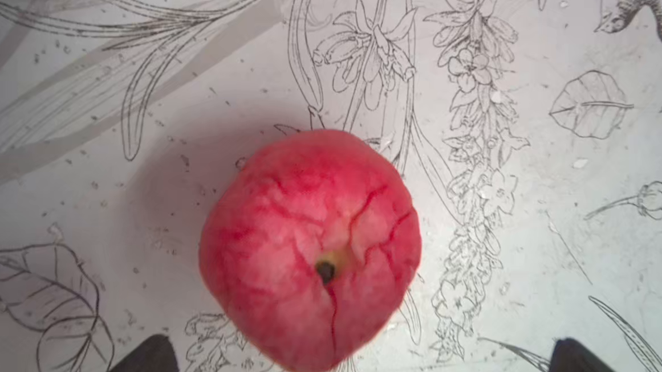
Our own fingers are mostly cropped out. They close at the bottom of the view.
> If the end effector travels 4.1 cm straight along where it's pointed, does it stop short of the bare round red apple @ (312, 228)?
No
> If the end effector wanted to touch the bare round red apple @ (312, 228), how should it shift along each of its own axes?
Left: 1.4 cm; up: 2.5 cm; forward: 1.7 cm
